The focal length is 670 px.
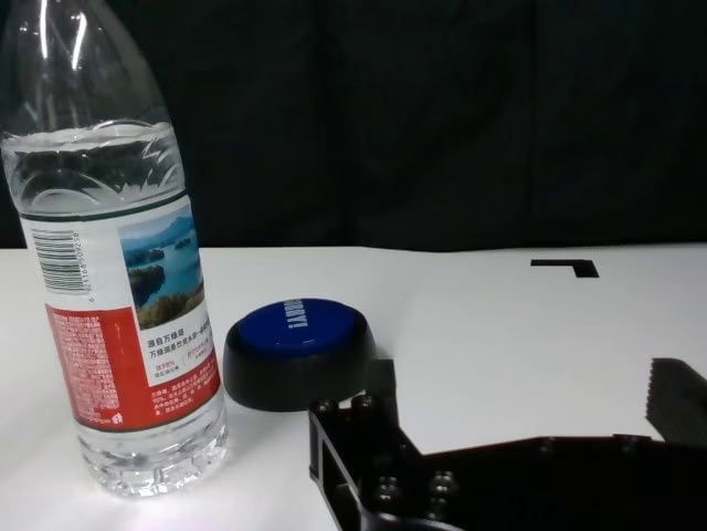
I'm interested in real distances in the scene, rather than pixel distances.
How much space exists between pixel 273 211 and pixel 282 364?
308 mm

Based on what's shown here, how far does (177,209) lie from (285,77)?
0.340 meters

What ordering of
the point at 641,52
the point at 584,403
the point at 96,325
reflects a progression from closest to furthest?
the point at 96,325 → the point at 584,403 → the point at 641,52

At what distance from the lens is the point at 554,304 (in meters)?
0.457

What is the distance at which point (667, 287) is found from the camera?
18.60 inches

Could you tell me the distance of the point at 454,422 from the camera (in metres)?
0.327

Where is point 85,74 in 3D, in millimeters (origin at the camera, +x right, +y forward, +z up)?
(-98, 237, 70)

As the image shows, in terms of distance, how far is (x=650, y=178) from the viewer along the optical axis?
53.2 cm

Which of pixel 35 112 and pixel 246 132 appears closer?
pixel 35 112

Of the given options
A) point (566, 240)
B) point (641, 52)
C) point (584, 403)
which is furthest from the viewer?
point (566, 240)

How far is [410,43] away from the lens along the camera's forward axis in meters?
0.519

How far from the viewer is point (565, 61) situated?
50.1cm

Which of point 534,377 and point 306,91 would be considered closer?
point 534,377

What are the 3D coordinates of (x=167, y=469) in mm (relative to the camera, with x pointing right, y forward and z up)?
(-83, 284, -82)

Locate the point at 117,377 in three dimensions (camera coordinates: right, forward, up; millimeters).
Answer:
(-97, 264, -40)

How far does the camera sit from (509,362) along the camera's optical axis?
0.381m

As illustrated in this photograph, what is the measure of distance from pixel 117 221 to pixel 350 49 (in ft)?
1.143

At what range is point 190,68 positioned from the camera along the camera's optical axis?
0.568 metres

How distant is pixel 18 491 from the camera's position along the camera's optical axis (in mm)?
299

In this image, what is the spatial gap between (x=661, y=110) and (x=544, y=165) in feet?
0.302

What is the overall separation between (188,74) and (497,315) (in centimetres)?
33.3

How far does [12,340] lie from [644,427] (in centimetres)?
40.3

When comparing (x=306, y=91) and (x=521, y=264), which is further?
(x=306, y=91)
